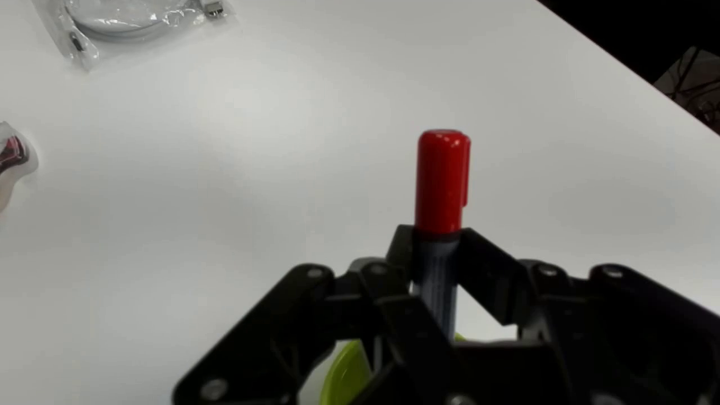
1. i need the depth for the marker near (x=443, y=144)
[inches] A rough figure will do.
~6 inches
